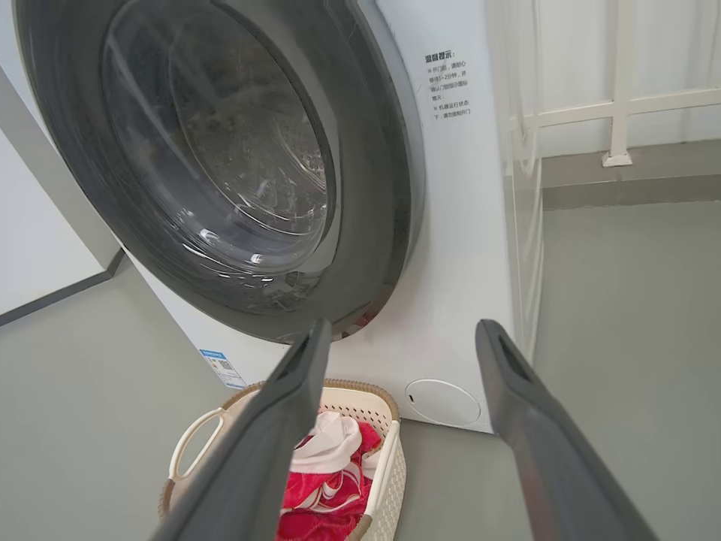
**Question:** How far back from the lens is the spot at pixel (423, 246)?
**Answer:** 36.7 cm

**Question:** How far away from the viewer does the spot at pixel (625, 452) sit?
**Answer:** 45.0 cm

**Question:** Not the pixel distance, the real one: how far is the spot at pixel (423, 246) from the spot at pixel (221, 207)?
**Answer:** 32.3 cm

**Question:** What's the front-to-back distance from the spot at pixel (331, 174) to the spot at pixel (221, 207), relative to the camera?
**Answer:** 20.7 cm

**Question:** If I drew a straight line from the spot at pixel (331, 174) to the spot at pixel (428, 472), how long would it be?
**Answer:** 43.3 cm

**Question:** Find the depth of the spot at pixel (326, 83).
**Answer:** 27.9 cm

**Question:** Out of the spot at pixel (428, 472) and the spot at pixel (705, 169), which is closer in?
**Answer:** the spot at pixel (428, 472)

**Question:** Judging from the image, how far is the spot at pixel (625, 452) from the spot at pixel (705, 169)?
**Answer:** 80.1 cm

